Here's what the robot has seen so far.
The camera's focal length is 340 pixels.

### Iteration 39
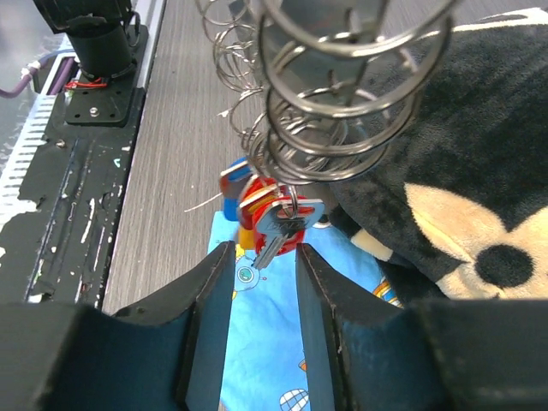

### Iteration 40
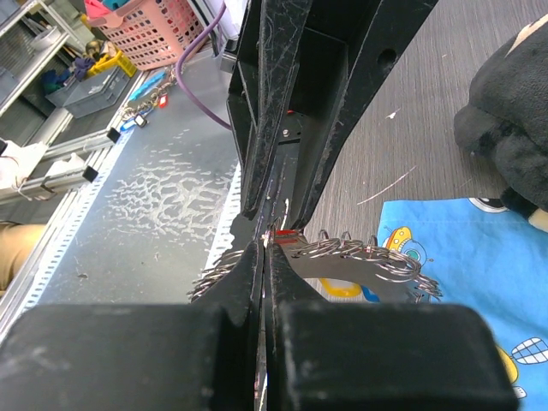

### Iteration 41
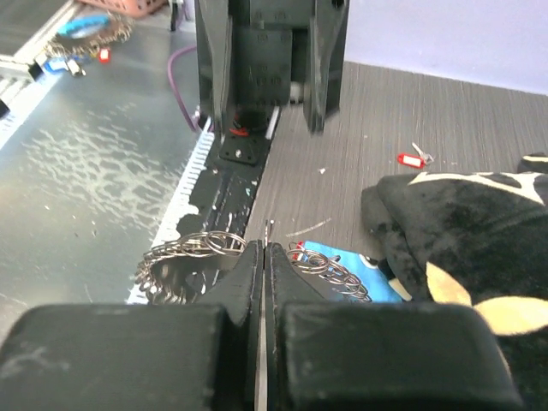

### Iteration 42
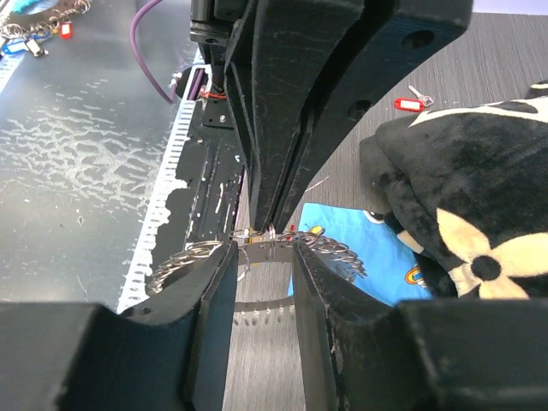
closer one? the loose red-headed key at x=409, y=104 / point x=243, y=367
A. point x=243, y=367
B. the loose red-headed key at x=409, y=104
A
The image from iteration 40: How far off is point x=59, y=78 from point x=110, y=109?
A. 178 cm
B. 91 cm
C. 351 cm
B
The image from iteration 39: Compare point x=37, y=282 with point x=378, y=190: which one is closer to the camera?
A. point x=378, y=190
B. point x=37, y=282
A
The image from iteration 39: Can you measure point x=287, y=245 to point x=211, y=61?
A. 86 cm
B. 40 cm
B
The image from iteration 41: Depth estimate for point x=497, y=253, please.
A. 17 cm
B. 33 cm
B
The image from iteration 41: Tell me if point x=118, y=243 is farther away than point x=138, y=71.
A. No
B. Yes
A
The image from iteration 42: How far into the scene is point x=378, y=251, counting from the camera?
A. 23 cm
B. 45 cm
B
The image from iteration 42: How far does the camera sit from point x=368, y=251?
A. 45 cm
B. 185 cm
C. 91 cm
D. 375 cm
A
